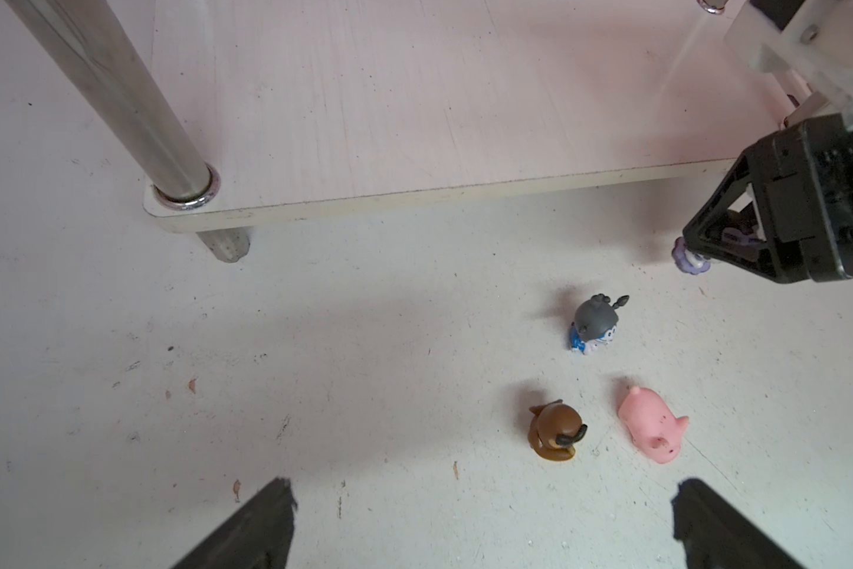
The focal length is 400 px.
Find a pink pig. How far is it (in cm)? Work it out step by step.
Pixel: (648, 417)
Endpoints: (636, 445), (666, 404)
Span in the image = sqrt((666 - 636)**2 + (445 - 404)**2) = 51 px
Actual span ~ 3.2 cm
Depth = focal length * actual span / span in the image = 400 * 3.2 / 51 = 25.1 cm
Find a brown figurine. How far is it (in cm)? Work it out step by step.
Pixel: (557, 427)
Endpoints: (530, 429), (585, 431)
Span in the image = sqrt((585 - 530)**2 + (431 - 429)**2) = 55 px
Actual span ~ 3.3 cm
Depth = focal length * actual span / span in the image = 400 * 3.3 / 55 = 24.0 cm
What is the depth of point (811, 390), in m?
0.322
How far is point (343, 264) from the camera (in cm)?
28.3
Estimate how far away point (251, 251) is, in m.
0.273
